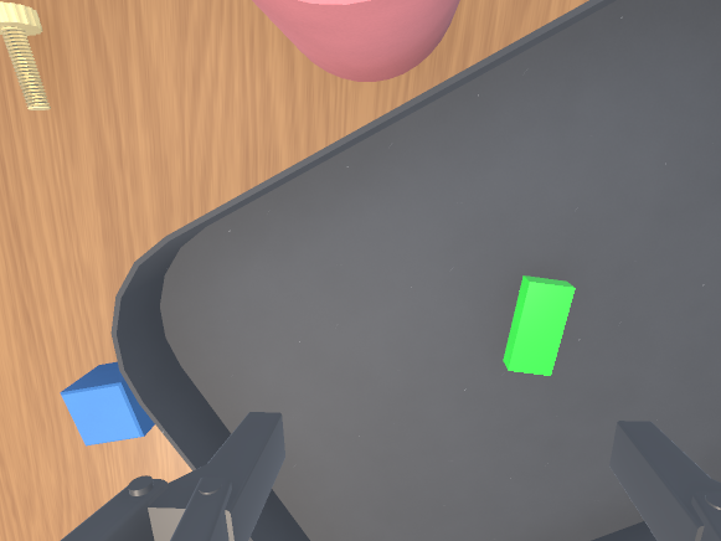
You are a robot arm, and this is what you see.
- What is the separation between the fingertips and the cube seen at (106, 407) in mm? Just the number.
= 166
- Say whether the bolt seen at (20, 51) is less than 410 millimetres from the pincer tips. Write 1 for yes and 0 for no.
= 1
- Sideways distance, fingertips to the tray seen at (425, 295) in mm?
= 4 to the left
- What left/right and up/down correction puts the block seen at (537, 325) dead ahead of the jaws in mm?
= 48 to the right and 3 up
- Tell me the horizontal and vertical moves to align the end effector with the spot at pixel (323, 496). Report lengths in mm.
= 60 to the left and 106 down
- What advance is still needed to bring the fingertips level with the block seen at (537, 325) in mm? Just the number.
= 86
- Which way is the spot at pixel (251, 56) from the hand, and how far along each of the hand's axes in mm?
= 78 to the left, 117 up and 93 forward
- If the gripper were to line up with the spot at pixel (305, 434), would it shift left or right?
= left
